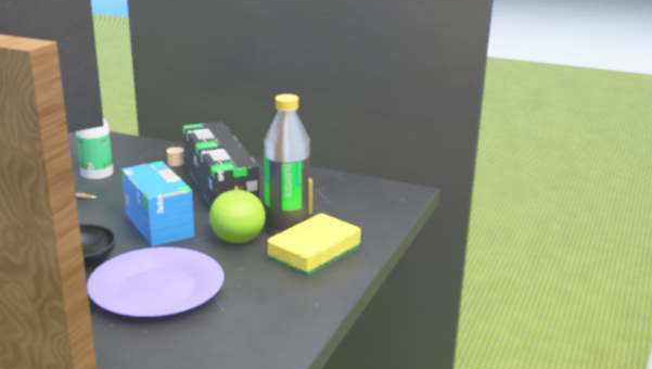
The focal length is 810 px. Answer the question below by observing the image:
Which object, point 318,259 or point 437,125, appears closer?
point 318,259

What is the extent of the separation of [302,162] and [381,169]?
50.1 centimetres

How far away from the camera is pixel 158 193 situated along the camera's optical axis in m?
1.121

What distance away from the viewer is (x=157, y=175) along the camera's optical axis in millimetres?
1180

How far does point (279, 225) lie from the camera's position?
1154mm

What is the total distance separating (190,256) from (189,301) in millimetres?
110

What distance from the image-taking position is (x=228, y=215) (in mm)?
1110

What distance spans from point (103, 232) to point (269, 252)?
237mm

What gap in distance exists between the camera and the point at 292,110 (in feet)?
3.622

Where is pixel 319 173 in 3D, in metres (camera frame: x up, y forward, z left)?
(0.019, 1.391, 0.011)

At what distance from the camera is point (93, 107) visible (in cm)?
114.8

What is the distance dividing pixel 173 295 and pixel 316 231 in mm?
224

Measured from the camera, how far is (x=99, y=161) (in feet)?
4.404

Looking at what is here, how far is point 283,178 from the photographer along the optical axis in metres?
1.124

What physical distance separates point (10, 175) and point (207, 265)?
2.112ft

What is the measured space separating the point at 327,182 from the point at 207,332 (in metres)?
0.467

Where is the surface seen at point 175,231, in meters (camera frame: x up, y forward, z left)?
(-0.067, 1.146, 0.214)

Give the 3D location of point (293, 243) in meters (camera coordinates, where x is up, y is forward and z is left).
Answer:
(-0.079, 1.089, 0.044)

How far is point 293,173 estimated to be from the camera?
1.122 metres
